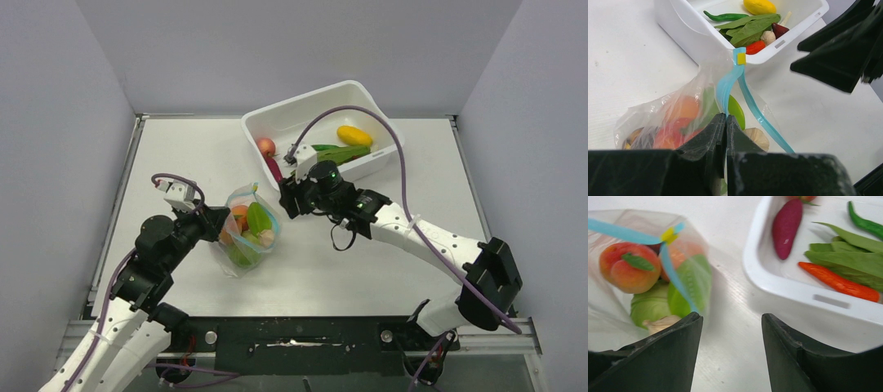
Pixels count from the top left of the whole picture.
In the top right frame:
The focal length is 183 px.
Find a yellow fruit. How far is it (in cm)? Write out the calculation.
Location: (759, 4)
Edges: (744, 4), (774, 4)
Size in the image = 774 − 744 = 30 px
Physical size ≈ 10.2 cm
Distance from the camera = focal length × physical size ÷ size in the image = 183 × 10.2 ÷ 30 = 62.2 cm
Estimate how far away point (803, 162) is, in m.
0.033
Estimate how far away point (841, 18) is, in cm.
24.4
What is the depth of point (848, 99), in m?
0.597
